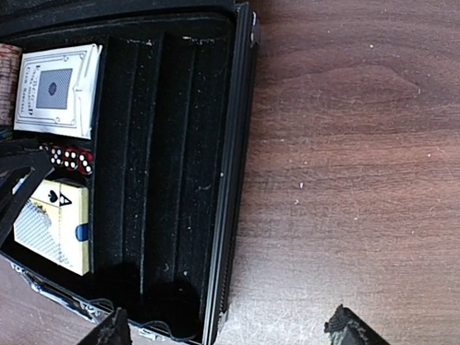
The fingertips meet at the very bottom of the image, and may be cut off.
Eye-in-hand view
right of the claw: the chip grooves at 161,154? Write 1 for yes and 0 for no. 0
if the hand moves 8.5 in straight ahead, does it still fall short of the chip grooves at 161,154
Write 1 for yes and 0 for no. 0
